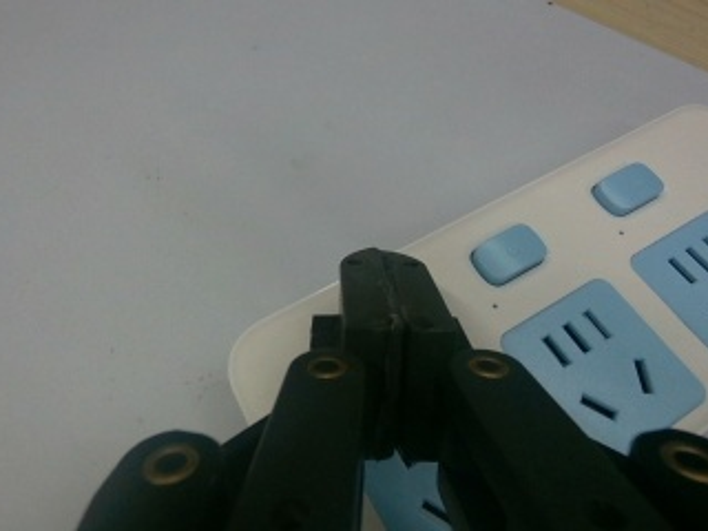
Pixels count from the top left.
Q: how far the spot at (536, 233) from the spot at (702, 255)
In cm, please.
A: 4.2 cm
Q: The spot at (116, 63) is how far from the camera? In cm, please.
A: 18.9 cm
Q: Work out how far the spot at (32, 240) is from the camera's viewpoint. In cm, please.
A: 14.9 cm
